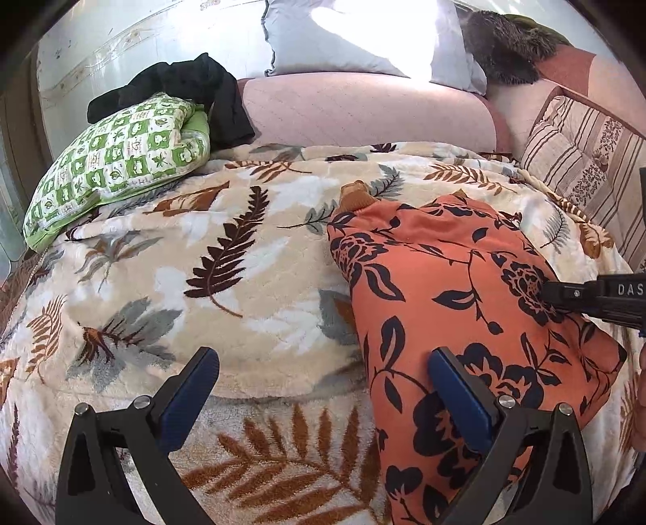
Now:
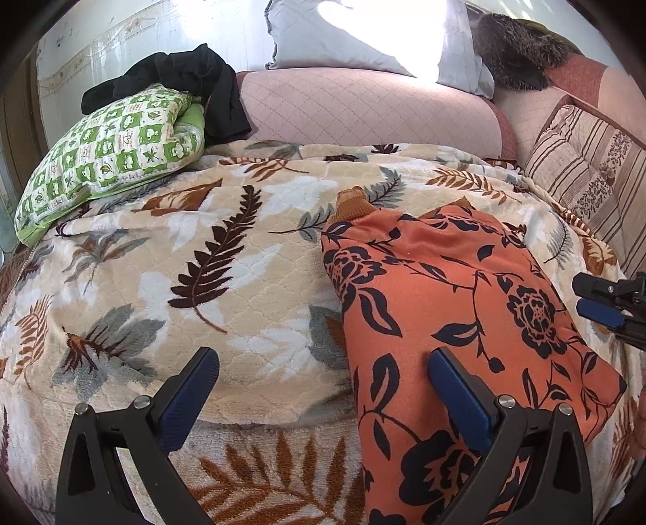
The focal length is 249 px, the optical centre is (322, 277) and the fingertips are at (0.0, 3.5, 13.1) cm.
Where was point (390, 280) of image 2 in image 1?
[392, 256]
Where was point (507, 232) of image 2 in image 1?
[501, 217]
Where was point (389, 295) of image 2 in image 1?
[392, 268]
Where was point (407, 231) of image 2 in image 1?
[406, 219]
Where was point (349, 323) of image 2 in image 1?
[356, 297]
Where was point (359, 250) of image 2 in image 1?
[363, 236]
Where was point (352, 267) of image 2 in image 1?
[357, 249]
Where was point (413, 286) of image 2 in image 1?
[413, 261]
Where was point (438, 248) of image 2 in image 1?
[435, 232]
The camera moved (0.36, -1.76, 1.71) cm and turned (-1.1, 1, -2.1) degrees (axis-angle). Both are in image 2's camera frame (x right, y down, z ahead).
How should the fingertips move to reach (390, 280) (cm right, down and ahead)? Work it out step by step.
Match in image 1: (392, 256)
Lens distortion: small
Without the rotation = (392, 256) rotated by (1.1, -1, 2.1) degrees = (388, 254)
Shift in y = 254 - 280 = -26 px
Pixels from centre = 254 - 277 = -23 px
Depth = (focal length × move down - pixels from centre × move ahead) / shift = (249 × (-1.76) - (-23) × 1.71) / (-26) = (-438.24 - (-39.33)) / (-26) = -398.91 / (-26) = 15.3 cm
Right of the camera = (x - centre x) × depth / focal length = (390 - 322) × 15.3 / 249 = 4.2 cm
Down from the camera = (y - centre y) × depth / focal length = (280 - 277) × 15.3 / 249 = 0.2 cm
Offset = (right, down, depth) - fingertips = (4.2, 0.2, 15.3) - (0.0, 3.5, 13.1) = (4.2, -3.3, 2.2) cm
Between the fingers? no
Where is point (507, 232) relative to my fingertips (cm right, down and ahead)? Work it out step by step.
Match in image 1: (501, 217)
Lens distortion: too large to triangulate
Depth by eye ≈ 21.1 cm
Right of the camera ≈ 20.2 cm
Down from the camera ≈ -5.0 cm
Offset = (right, down, depth) - fingertips = (20.2, -5.0, 21.1) - (0.0, 3.5, 13.1) = (20.2, -8.5, 8.0) cm
Between the fingers? no
